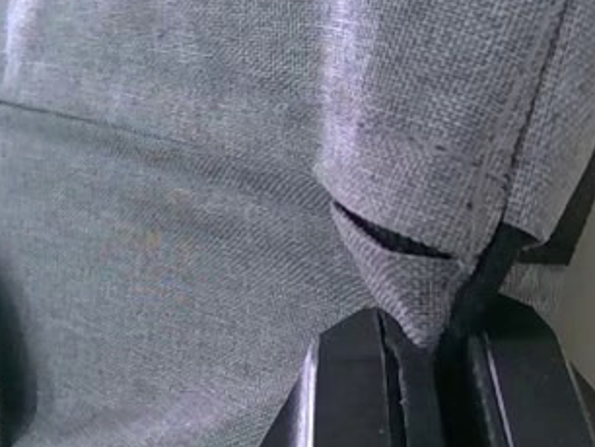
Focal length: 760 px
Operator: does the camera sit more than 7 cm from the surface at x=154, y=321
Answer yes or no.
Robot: Yes.
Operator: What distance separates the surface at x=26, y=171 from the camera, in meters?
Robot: 0.178
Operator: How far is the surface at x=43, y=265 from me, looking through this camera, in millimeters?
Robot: 174
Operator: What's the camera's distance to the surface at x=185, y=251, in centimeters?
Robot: 12.5
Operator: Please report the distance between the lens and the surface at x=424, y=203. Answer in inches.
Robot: 3.1
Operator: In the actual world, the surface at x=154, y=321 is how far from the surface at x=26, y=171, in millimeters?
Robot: 67
